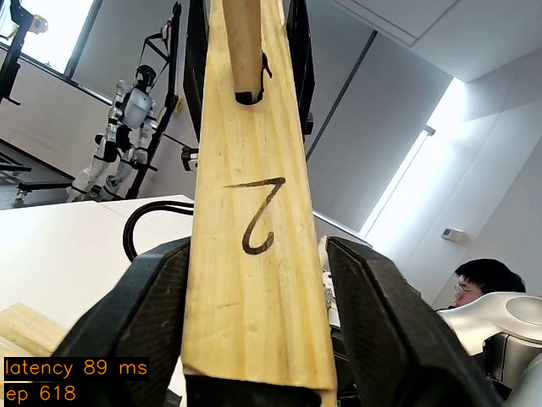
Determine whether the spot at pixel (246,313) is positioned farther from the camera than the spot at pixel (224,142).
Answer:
nope
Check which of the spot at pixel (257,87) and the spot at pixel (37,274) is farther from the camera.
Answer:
I'd go with the spot at pixel (37,274).
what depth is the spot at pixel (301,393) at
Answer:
Somewhere near 2.5 inches.
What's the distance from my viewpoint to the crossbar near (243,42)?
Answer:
I'd say 3.5 inches.
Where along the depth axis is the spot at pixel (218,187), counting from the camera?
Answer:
Depth: 3.5 inches.
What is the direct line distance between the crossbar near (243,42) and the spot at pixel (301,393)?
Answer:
I get 4.3 inches.
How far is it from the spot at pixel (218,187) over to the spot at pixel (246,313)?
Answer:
Just about 1.7 inches.
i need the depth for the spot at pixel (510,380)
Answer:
It's 9.5 inches away.
